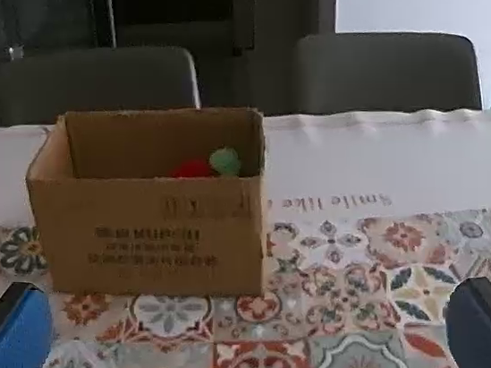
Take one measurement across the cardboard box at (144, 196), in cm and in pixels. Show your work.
Physical size ≈ 20.6 cm
Opposite edges: (144, 112), (146, 292)
Apparent size = √((146 - 144)² + (292 - 112)²) = 180 px
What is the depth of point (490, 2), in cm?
169.4
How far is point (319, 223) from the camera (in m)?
0.682
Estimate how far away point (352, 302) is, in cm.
55.8
